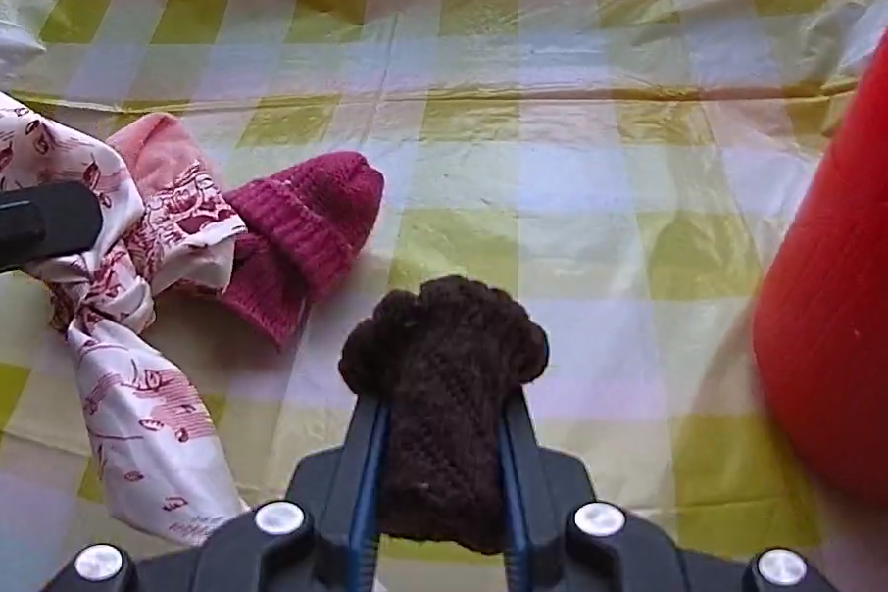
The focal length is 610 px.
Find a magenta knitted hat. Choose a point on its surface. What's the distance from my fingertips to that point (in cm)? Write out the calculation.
Where the fingertips would meet: at (448, 419), depth ≈ 12.9 cm
Magenta knitted hat: at (307, 229), depth ≈ 23.4 cm
Ahead = object depth - fingertip depth = 23.4 - 12.9 = 10.5 cm
Right of the fingertips ≈ -5.5 cm
Down from the fingertips ≈ -4.5 cm
Total distance = √(ahead² + right² + down²) = √(10.5² + (-5.5)² + (-4.5)²) = 12.7 cm
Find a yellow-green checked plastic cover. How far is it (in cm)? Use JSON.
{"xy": [532, 112], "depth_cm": 34.3}
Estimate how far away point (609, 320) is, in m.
0.238
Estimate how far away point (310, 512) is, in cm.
8.0
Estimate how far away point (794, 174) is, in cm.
29.1
